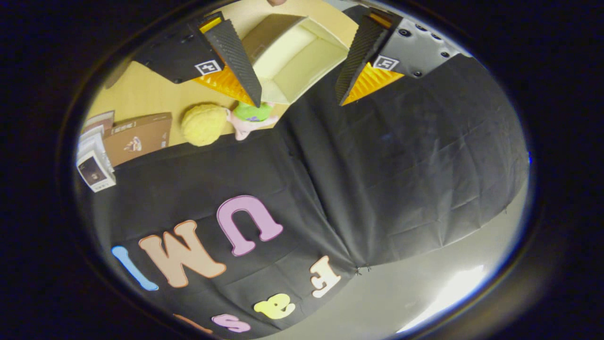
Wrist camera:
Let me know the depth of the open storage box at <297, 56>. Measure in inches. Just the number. 13.7
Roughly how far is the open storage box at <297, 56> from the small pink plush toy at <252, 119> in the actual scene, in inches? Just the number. 11.0
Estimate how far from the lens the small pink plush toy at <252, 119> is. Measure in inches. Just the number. 19.4
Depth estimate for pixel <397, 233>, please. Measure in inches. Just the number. 29.1
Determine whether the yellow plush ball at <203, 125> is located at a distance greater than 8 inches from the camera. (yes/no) yes
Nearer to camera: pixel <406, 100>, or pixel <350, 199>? pixel <406, 100>
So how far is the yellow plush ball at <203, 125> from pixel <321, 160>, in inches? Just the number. 26.5
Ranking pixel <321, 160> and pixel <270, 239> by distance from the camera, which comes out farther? pixel <321, 160>
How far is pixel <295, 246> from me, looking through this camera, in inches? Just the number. 30.3
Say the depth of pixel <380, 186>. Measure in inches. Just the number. 30.0
